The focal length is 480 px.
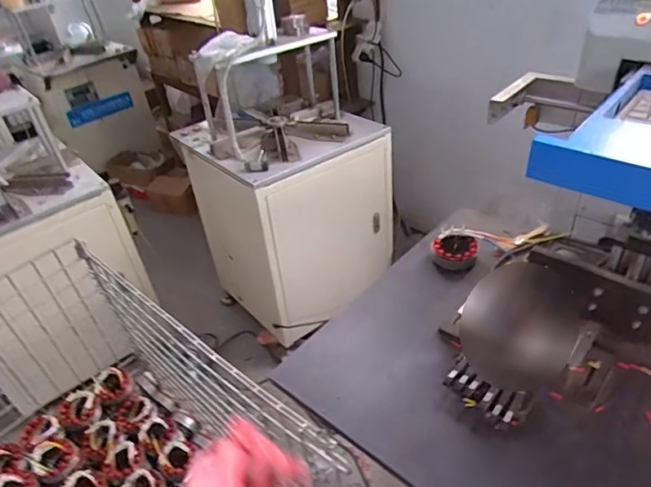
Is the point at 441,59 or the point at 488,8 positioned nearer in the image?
the point at 488,8

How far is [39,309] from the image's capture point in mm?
1097

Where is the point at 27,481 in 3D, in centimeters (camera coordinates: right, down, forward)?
(-64.6, 51.7, 104.7)

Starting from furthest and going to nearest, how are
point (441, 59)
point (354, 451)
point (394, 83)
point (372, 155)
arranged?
point (394, 83)
point (441, 59)
point (372, 155)
point (354, 451)

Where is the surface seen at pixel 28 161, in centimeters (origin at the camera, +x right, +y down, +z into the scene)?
(-111.2, -31.0, 181.9)

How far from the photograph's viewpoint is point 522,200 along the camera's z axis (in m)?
1.677

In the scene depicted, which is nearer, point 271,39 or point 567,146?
point 567,146

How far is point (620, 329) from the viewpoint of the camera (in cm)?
70.1

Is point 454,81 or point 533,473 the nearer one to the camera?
point 533,473

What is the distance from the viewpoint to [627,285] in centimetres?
68.9

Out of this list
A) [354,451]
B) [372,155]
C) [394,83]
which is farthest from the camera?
[394,83]

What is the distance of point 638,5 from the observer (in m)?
0.679

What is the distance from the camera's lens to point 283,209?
1498mm

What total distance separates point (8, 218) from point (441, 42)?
5.145ft

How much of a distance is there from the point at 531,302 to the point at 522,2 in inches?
45.83

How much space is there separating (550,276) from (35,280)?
3.393 feet

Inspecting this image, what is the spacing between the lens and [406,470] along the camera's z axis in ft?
2.094

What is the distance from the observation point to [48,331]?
1.140 meters

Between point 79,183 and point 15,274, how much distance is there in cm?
62.0

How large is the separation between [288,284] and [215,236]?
35.2 cm

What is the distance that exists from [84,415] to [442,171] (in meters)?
1.576

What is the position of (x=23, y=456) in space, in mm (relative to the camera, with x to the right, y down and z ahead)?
(-678, 478, 1084)

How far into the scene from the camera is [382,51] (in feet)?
6.446
